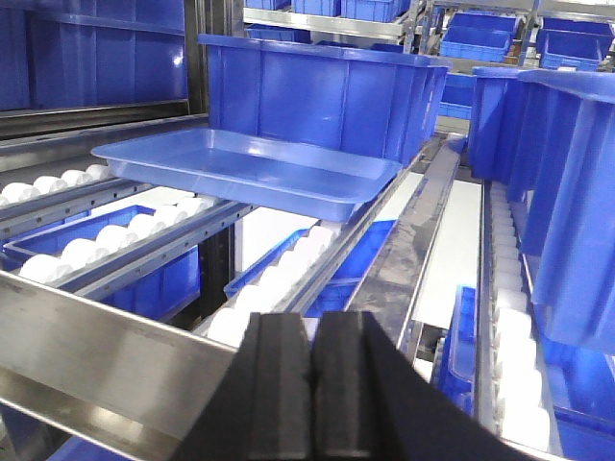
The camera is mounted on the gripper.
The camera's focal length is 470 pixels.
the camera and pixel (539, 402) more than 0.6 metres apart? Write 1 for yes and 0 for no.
0
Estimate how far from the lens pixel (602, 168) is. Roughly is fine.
0.29 metres
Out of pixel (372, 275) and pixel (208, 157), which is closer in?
pixel (372, 275)
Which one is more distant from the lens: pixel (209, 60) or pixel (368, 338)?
pixel (209, 60)
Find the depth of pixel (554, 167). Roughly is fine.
0.38 metres
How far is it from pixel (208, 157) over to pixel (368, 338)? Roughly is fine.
0.64 metres
